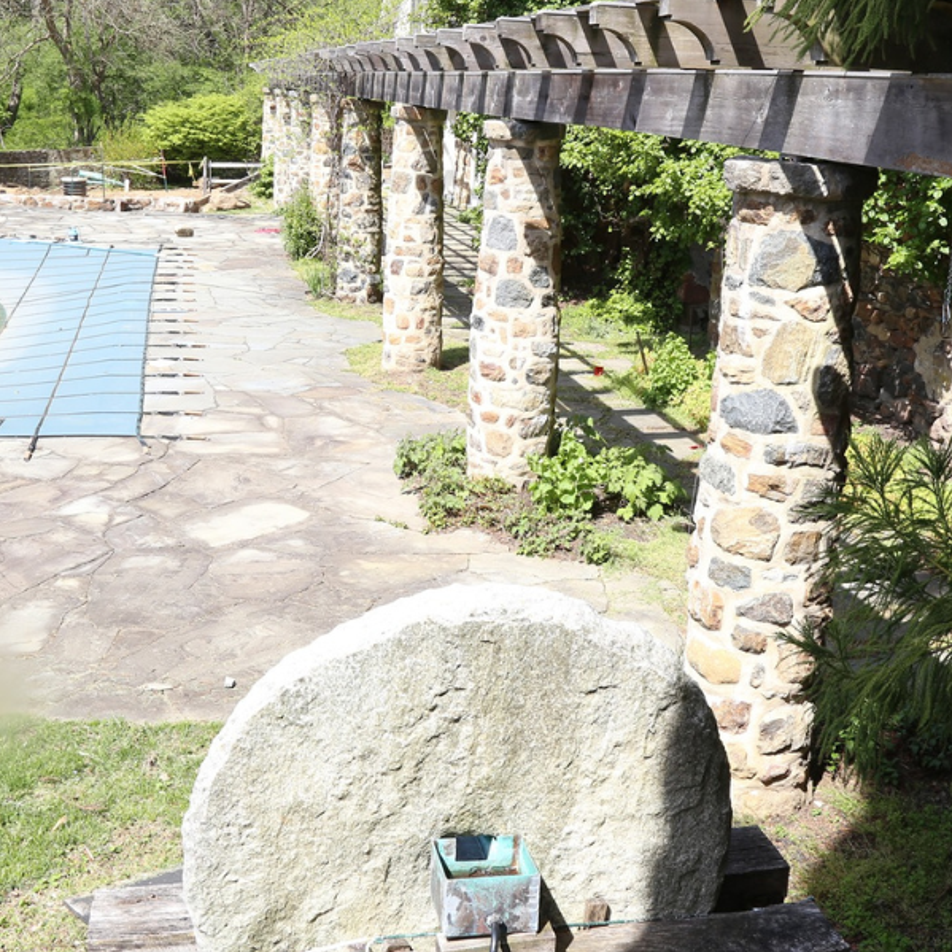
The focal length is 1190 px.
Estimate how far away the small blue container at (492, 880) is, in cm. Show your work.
Edge pixels: (430, 887), (540, 887)
Actual size ≈ 22.3 cm
Size in pixels = 540 − 430 = 110 px
Depth = focal length × actual size / size in pixels = 1190 × 22.3 / 110 = 241.2 cm
